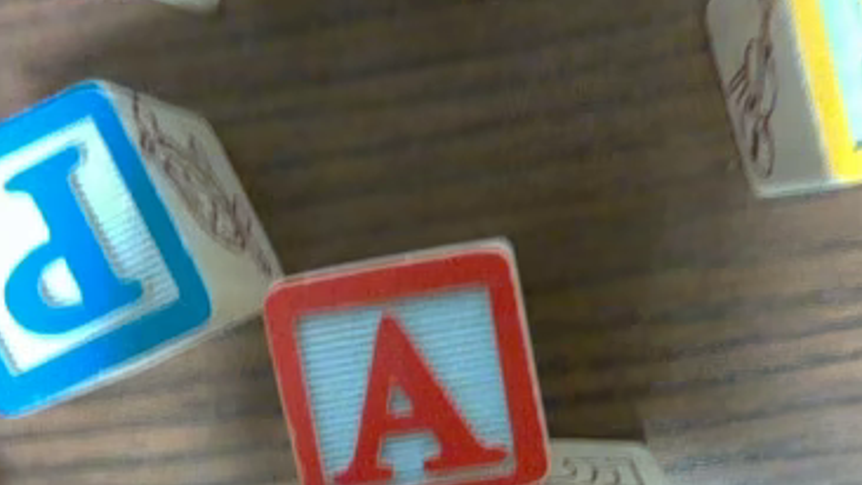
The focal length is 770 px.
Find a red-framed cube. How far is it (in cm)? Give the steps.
Position in the image: (396, 330)
Opposite edges: (282, 404), (530, 360)
Span in the image = √((530 − 282)² + (404 − 360)²) = 252 px
Physical span ≈ 2.9 cm
Distance from the camera = focal length × physical span ÷ span in the image = 770 × 2.9 ÷ 252 = 8.9 cm
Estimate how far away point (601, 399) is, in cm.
11.9
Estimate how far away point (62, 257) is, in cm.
8.7
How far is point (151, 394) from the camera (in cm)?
11.9
